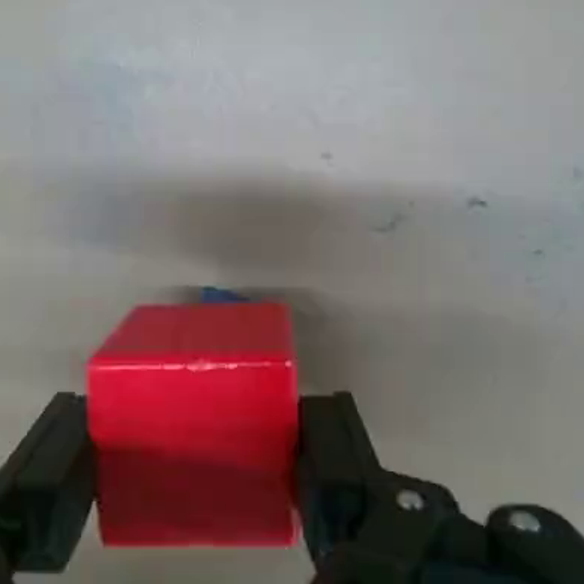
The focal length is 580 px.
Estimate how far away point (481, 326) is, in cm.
23.5
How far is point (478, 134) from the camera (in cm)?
22.3
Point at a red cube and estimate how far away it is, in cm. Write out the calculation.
Position in the image: (192, 383)
Endpoints: (89, 424), (296, 424)
Apparent size = 296 - 89 = 207 px
Actual size: about 4.6 cm
Depth = focal length * actual size / apparent size = 580 * 4.6 / 207 = 12.9 cm
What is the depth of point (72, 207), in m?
0.234
